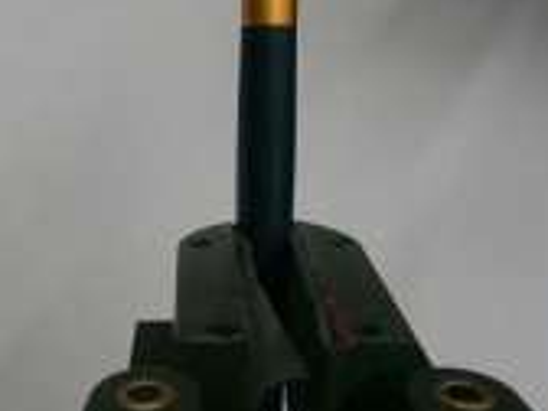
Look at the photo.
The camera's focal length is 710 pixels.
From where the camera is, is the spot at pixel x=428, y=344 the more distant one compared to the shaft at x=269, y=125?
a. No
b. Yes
b. Yes
